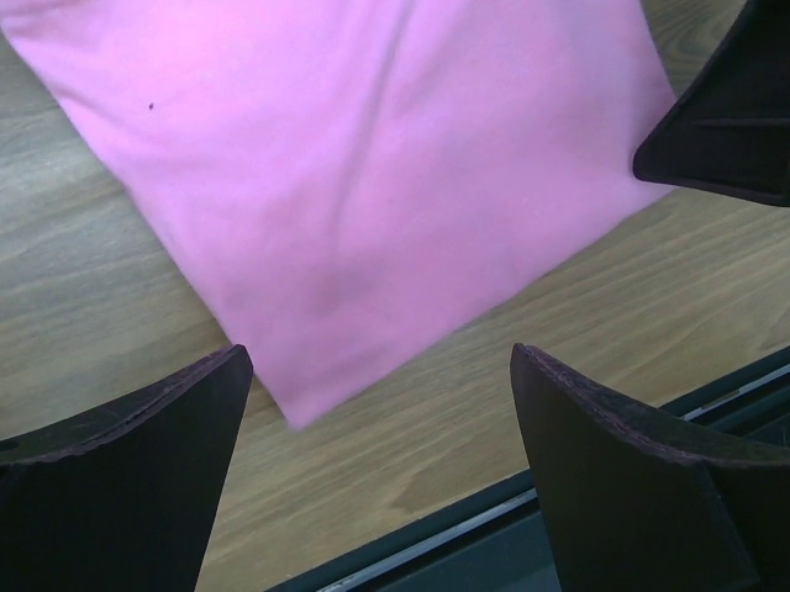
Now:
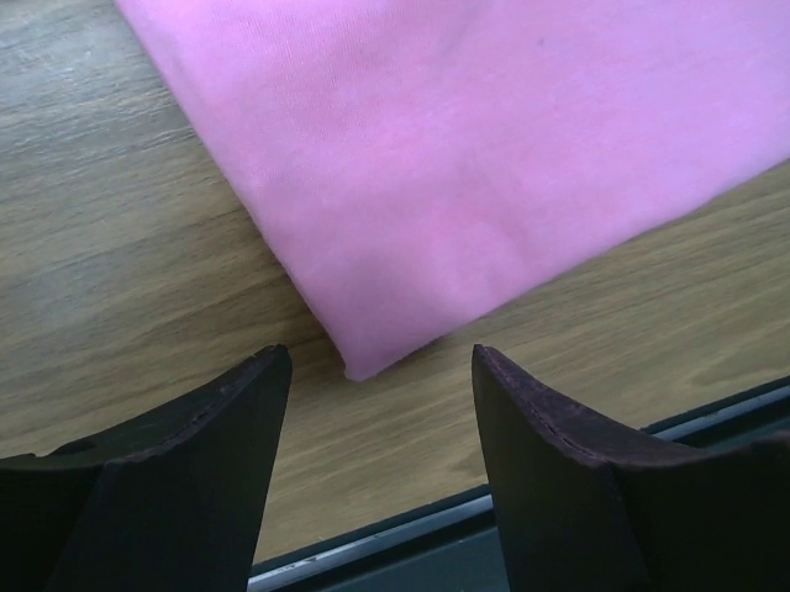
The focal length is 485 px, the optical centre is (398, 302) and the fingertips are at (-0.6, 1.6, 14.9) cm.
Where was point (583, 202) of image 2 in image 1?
[440, 295]
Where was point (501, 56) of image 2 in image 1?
[367, 212]
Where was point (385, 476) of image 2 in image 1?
[337, 515]
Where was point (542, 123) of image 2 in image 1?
[402, 249]
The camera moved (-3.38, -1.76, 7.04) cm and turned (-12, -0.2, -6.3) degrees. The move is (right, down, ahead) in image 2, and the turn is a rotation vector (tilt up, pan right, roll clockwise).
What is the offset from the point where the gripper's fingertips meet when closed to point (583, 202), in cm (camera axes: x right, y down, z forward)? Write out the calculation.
Same point in image 1: (440, 295)
Lens distortion: small
Without the rotation = (440, 295) rotated by (12, 0.2, 6.3) degrees = (449, 197)
Parallax in x = 449 - 583 = -134 px
Pixels from centre = 449 - 398 = 51 px
Depth = (focal length * move right - pixels from centre * move ahead) / parallax = (485 * (-3.38) - 51 * 7.04) / (-134) = (-1639.3 - 359.04) / (-134) = -1998.34 / (-134) = 14.9 cm
Right of the camera = (x - centre x) * depth / focal length = (583 - 398) * 14.9 / 485 = 5.7 cm
Down from the camera = (y - centre y) * depth / focal length = (202 - 302) * 14.9 / 485 = -3.1 cm
From the fingertips = (right, down, depth) - fingertips = (5.7, -3.1, 14.9) - (-0.6, 1.6, 14.9) = (6.3, -4.7, 0.0) cm
Between the fingers? no
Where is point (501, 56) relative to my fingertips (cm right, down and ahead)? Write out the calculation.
Same point in image 1: (367, 212)
Lens distortion: small
Without the rotation = (367, 212) rotated by (12, 0.2, 6.3) degrees = (383, 98)
Parallax in x = 383 - 501 = -118 px
Pixels from centre = 383 - 398 = -15 px
Depth = (focal length * move right - pixels from centre * move ahead) / parallax = (485 * (-3.38) - (-15) * 7.04) / (-118) = (-1639.3 - (-105.6)) / (-118) = -1533.7 / (-118) = 13.0 cm
Right of the camera = (x - centre x) * depth / focal length = (501 - 398) * 13.0 / 485 = 2.8 cm
Down from the camera = (y - centre y) * depth / focal length = (56 - 302) * 13.0 / 485 = -6.6 cm
From the fingertips = (right, down, depth) - fingertips = (2.8, -6.6, 13.0) - (-0.6, 1.6, 14.9) = (3.4, -8.2, -1.9) cm
Between the fingers? no
